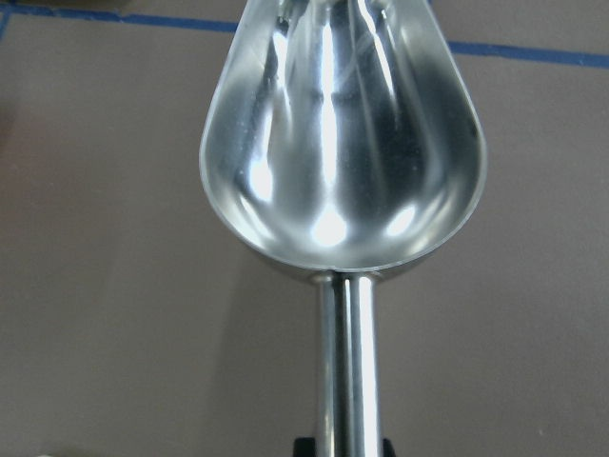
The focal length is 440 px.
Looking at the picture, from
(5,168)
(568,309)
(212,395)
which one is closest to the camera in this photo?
(568,309)

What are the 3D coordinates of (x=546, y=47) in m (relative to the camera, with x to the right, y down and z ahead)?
(0.170, -0.127, 0.309)

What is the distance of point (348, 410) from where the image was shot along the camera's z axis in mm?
102

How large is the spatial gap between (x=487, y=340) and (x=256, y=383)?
0.15 meters

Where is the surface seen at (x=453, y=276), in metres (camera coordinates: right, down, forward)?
(0.095, 0.032, 0.284)

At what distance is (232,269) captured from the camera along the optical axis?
316 mm

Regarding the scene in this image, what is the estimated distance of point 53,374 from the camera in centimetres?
32.4

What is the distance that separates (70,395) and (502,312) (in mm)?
304

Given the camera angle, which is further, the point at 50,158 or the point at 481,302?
the point at 50,158

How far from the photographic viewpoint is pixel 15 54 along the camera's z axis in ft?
1.35

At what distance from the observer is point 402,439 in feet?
0.88

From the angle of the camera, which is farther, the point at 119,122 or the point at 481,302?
the point at 119,122

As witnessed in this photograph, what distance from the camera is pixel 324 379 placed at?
10.9 cm

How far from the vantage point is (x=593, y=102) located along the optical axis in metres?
0.29

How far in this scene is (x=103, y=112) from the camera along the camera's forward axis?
374 millimetres

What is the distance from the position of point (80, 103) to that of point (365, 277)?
13.81 inches

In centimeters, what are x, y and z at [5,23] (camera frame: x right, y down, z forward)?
(-29.1, -19.8, 42.3)

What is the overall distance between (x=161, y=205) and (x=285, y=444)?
0.637ft

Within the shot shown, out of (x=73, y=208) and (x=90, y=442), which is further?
(x=73, y=208)

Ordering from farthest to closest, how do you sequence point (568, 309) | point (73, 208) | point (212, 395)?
point (73, 208) → point (212, 395) → point (568, 309)

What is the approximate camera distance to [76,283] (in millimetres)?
339

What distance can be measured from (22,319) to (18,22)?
28.6 centimetres

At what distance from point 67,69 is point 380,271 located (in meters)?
0.38
